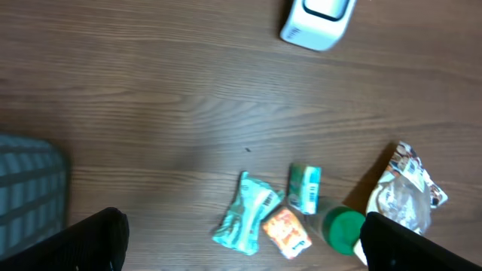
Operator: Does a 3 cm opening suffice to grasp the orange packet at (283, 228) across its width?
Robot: no
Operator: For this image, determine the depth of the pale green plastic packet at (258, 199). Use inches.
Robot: 15.4 in
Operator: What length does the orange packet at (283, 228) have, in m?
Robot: 0.078 m
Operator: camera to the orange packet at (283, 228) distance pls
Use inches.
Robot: 15.8 in
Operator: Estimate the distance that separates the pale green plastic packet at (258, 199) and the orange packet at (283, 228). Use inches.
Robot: 2.6 in
